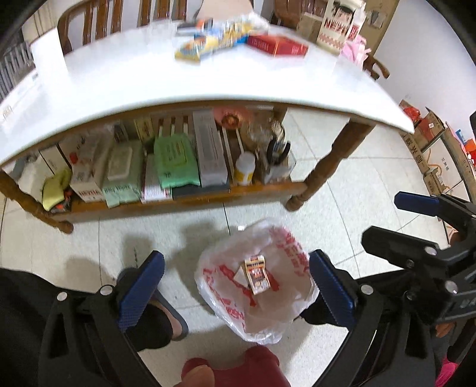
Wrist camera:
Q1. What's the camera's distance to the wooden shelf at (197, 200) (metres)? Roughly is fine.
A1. The wooden shelf at (197, 200) sits about 0.46m away.

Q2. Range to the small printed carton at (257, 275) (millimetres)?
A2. The small printed carton at (257, 275) sits about 518mm away.

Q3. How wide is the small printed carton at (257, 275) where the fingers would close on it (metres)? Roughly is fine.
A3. roughly 0.06m

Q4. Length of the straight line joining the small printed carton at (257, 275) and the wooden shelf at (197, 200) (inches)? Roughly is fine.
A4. The distance is about 11in.

